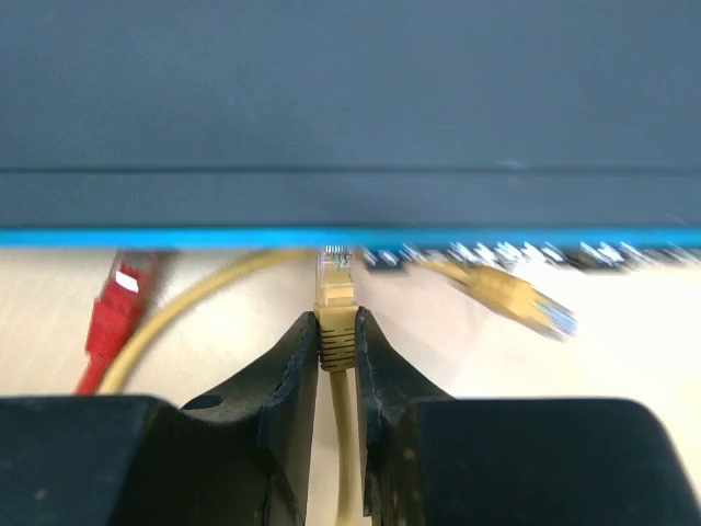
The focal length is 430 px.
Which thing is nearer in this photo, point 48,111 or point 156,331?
point 48,111

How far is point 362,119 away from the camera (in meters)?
0.118

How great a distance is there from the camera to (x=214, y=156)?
0.389 feet

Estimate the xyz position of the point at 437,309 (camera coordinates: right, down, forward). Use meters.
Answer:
(0.033, 0.017, 0.166)

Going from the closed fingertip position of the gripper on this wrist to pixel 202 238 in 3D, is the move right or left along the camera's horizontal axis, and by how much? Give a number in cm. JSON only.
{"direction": "left", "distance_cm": 3.7}

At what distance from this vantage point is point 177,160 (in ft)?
0.388

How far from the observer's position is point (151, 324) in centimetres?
16.1

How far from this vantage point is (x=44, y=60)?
0.115 metres

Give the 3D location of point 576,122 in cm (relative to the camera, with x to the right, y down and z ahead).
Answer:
(6.2, -4.0, 11.9)

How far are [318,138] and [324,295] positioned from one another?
48 mm

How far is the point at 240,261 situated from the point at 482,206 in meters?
0.089

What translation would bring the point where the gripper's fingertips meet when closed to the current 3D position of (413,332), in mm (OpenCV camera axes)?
(29, 6, 18)

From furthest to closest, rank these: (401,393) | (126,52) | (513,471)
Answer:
(126,52)
(401,393)
(513,471)

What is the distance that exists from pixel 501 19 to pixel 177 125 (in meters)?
0.092

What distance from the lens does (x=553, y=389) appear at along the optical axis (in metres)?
0.170

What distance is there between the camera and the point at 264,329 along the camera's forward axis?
6.49 inches

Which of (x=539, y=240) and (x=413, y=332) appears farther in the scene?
(x=413, y=332)

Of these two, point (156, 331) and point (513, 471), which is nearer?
point (513, 471)

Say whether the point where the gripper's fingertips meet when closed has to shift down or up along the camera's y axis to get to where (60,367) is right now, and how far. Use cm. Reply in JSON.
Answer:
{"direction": "down", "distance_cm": 2.0}

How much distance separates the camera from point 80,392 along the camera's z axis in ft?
0.529

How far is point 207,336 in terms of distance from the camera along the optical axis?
0.540 feet

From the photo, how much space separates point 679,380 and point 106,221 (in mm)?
213

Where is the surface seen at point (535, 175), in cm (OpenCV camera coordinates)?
(5.1, -2.5, 12.1)

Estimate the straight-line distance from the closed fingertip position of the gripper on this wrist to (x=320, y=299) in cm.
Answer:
1.4

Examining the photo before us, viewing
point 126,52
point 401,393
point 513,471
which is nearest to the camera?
point 513,471

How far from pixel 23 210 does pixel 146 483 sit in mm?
119

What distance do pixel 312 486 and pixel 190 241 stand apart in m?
0.109
